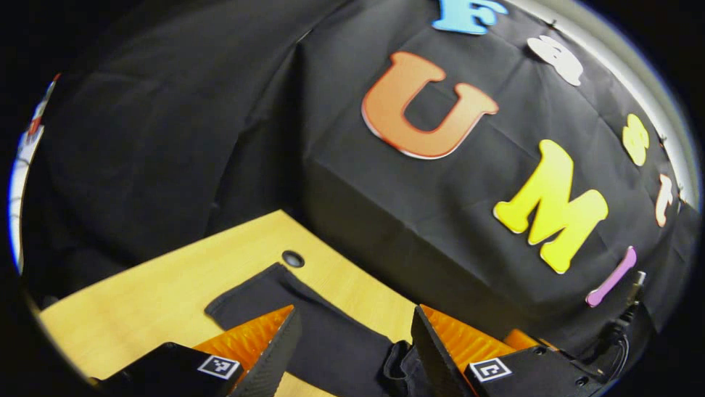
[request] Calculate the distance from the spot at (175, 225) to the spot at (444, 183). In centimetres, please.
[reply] 78.4
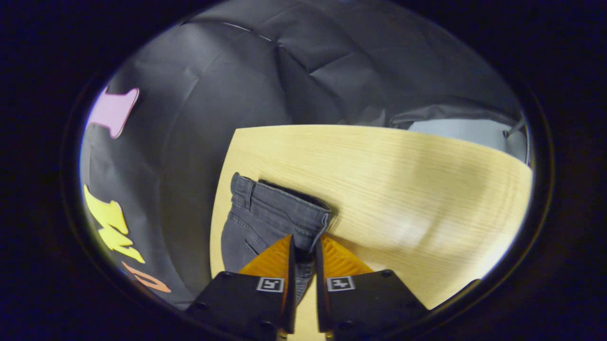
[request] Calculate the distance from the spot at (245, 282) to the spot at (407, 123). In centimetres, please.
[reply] 95.4
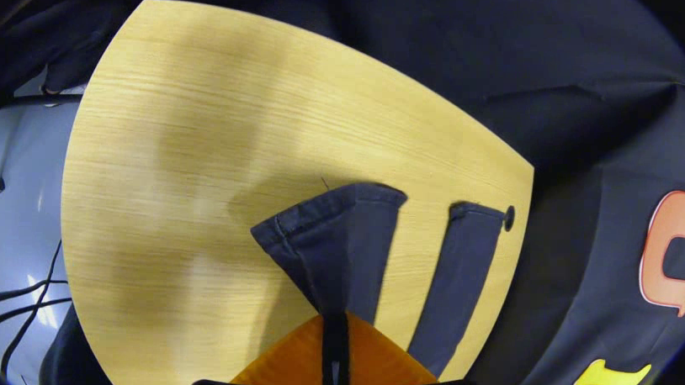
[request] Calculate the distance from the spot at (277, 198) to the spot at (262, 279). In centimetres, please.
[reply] 7.3
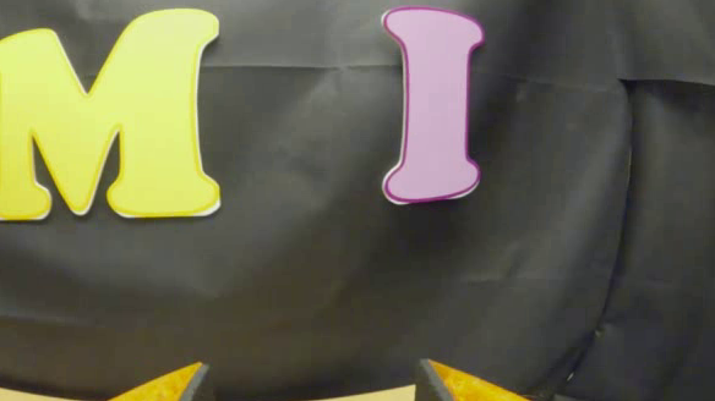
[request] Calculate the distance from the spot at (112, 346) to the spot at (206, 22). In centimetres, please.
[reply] 54.1
